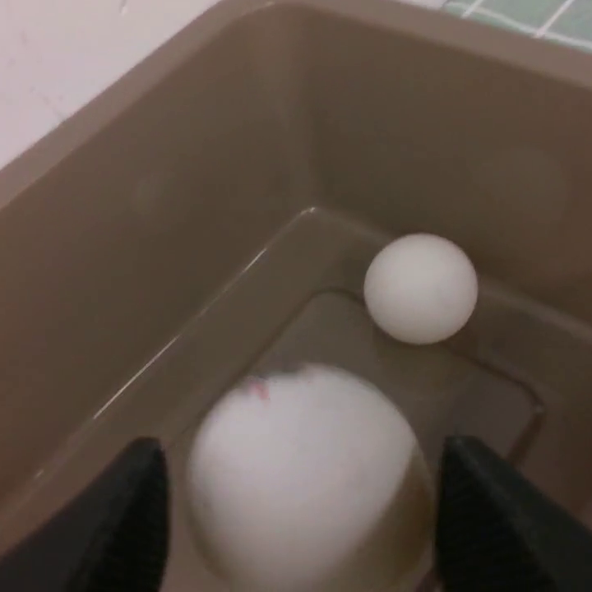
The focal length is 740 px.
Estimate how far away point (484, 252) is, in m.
0.31
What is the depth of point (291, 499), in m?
0.12
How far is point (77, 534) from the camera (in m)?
0.09
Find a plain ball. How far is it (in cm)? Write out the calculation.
Position in the image: (423, 284)
Edges: (381, 329), (460, 250)
Size in the image = √((460 - 381)² + (329 - 250)²) = 112 px
True size ≈ 4.4 cm
Depth = focal length × true size / size in the image = 740 × 4.4 / 112 = 29.1 cm
